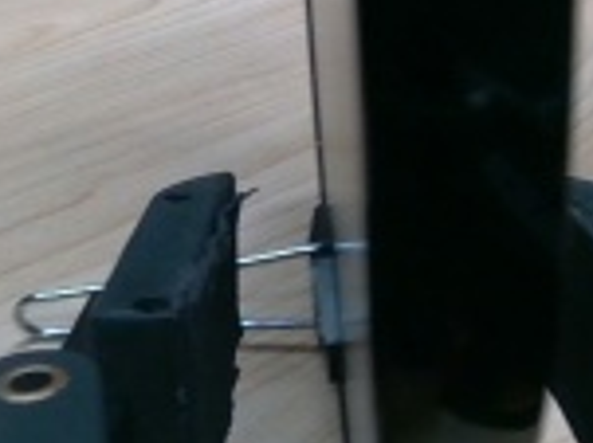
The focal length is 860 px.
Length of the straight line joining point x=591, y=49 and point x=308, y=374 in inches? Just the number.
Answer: 8.7
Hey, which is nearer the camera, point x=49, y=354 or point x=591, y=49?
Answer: point x=49, y=354
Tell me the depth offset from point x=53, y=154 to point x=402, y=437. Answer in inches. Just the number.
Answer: -7.3
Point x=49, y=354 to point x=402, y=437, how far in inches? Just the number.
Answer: 1.2
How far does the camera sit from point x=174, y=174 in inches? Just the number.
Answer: 10.0
